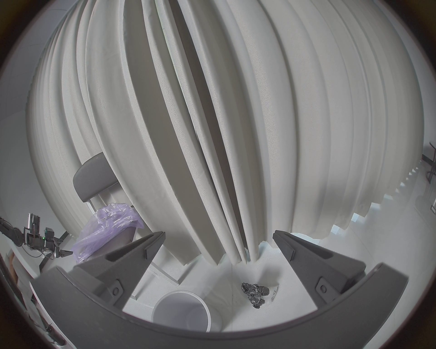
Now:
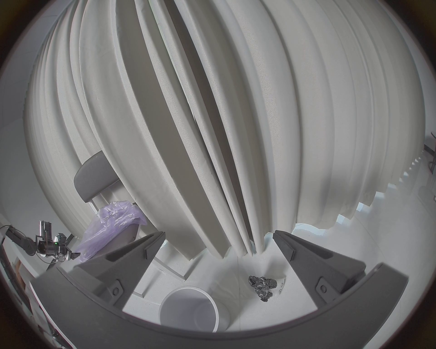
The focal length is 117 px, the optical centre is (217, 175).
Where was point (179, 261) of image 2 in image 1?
[173, 266]
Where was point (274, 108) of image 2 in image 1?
[272, 121]
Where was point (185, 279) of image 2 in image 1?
[179, 283]
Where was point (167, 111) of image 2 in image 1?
[168, 119]
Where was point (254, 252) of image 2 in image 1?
[248, 260]
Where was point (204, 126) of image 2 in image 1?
[203, 137]
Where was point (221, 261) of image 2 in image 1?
[215, 267]
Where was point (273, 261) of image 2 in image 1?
[266, 269]
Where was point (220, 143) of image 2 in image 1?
[218, 154]
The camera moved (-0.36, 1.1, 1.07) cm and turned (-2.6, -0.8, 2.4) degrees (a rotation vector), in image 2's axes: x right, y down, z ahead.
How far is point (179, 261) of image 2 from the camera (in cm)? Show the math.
Same point in image 1: (173, 266)
Lens distortion: too large to triangulate
Depth ≈ 65.3 cm
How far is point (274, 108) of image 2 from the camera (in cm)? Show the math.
Same point in image 1: (272, 121)
Lens distortion: too large to triangulate
Depth ≈ 28.1 cm
